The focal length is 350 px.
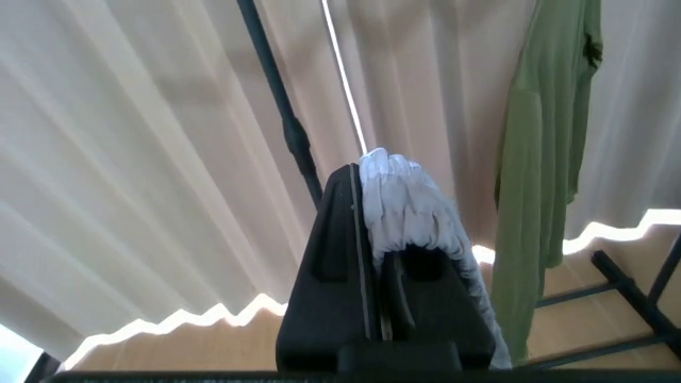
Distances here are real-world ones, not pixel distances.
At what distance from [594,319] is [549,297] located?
116 millimetres

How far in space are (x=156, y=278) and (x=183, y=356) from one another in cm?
29.2

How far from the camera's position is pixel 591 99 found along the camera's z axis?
31.80 inches

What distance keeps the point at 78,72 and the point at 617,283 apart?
1470 millimetres

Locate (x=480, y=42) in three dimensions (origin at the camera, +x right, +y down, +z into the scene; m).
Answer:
(0.302, -0.315, 0.732)

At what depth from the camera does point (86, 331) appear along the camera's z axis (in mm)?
1312

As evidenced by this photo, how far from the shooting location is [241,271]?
114.6 cm

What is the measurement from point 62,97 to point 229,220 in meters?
0.478

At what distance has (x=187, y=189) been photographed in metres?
0.931

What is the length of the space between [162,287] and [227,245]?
31.6cm

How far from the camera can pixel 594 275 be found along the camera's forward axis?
103.7cm

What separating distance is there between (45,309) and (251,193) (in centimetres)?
92.0

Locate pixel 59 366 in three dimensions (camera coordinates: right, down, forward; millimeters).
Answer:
(-1093, 690, 1348)

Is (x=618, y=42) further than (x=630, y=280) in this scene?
No

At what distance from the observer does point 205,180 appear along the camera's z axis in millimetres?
903

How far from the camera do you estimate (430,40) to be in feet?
2.394

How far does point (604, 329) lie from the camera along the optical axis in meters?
0.922

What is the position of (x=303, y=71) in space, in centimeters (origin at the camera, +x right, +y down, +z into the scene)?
(-7.4, -25.9, 75.4)

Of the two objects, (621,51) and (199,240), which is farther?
(199,240)

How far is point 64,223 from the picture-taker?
95.8 centimetres

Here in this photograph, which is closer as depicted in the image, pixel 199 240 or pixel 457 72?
pixel 457 72
